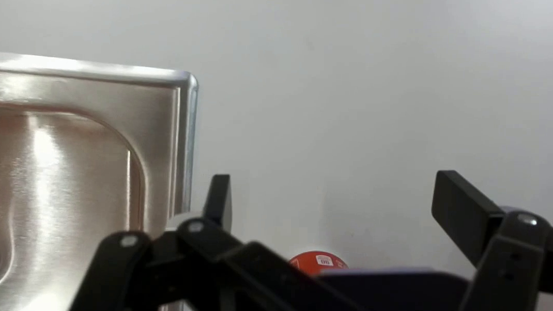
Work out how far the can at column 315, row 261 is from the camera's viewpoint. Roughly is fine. 10 inches
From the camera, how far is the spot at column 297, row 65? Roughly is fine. 10 inches
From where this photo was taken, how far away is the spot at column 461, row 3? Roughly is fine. 10 inches
